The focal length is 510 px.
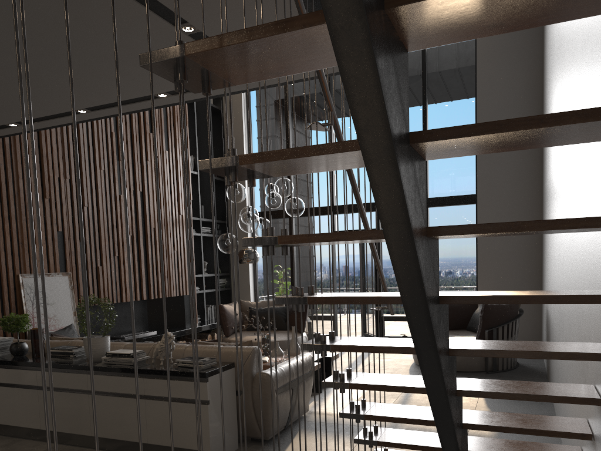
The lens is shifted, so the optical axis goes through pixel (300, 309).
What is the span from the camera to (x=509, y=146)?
53.3 inches

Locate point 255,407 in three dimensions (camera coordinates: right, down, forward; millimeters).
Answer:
(-362, 784, 4086)

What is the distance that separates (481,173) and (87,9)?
7.18m

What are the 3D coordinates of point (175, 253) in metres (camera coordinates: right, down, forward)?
(-2.05, -0.90, 8.41)

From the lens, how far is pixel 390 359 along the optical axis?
25.0ft

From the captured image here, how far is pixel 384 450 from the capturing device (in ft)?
10.9

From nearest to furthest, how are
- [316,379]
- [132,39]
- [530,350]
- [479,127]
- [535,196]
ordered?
[479,127], [530,350], [132,39], [316,379], [535,196]

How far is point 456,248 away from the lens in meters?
8.84

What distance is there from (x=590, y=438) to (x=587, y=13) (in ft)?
5.91

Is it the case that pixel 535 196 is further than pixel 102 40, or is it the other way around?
pixel 535 196

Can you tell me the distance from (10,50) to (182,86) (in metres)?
2.07

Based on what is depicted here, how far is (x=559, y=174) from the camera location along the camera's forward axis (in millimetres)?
4400

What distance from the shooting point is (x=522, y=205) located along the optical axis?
320 inches

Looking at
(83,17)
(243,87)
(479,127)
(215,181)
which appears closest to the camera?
(479,127)

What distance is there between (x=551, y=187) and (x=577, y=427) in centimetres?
394

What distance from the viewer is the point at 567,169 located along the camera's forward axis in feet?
11.8

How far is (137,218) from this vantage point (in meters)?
7.59

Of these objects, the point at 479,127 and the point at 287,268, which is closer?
the point at 479,127

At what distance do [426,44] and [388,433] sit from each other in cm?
228

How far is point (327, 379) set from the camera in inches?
99.7

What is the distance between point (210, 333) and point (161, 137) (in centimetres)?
339

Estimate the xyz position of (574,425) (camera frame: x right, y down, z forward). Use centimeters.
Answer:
(127, 54, 239)

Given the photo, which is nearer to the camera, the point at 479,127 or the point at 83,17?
the point at 479,127
